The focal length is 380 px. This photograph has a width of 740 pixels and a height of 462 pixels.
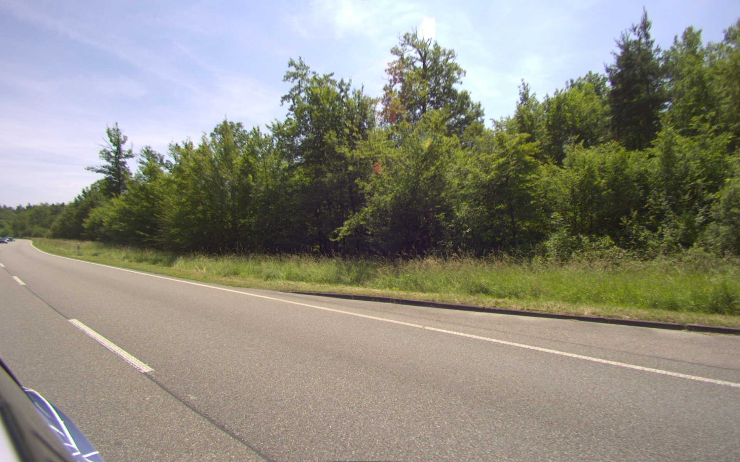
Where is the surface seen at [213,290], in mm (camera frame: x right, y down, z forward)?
(-4256, 1662, 10858)

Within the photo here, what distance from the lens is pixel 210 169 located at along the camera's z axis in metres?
24.6

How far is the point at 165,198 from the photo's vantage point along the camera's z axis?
31.8 metres

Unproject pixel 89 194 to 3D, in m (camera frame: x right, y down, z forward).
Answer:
(-55.43, -7.00, 77.66)

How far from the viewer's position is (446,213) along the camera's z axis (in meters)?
20.0

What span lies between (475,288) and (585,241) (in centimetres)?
563

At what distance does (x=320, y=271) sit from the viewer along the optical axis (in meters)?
14.5

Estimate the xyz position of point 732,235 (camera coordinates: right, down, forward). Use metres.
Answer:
(10.86, 0.18, 11.34)

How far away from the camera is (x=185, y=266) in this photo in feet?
65.4

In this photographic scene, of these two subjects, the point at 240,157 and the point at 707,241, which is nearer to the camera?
the point at 707,241

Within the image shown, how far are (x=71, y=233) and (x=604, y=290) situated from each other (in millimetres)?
91639

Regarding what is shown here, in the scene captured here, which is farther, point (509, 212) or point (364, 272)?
point (509, 212)

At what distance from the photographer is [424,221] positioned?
56.2 ft

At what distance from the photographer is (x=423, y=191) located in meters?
16.0

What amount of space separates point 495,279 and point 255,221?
16.8 metres

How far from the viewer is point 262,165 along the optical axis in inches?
1140

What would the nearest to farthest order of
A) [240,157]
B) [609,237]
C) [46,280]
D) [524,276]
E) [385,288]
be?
[524,276] → [385,288] → [609,237] → [46,280] → [240,157]

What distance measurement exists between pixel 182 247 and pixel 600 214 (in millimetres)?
29534

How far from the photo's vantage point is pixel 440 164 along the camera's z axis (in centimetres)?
1682

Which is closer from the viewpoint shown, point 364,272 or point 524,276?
point 524,276

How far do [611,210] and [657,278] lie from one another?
190 inches

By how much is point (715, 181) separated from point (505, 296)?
1121 cm

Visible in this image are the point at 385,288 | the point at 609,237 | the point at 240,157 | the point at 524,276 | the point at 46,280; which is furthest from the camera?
the point at 240,157
